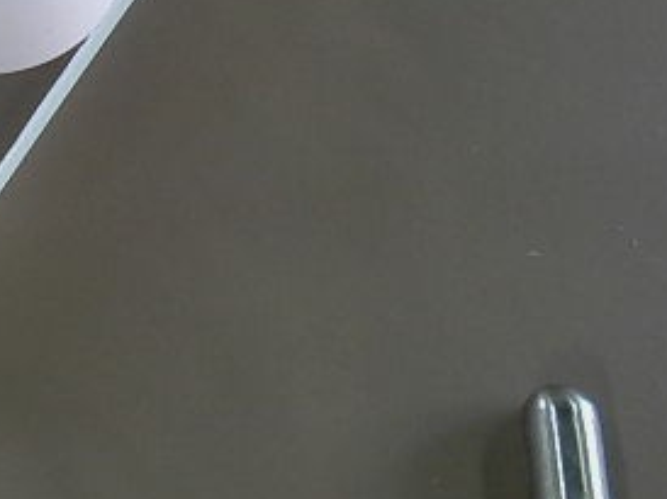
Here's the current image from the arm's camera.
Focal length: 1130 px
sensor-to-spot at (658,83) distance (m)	0.420
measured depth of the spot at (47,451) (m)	0.367
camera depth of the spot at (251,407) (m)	0.378
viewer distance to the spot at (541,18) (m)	0.420
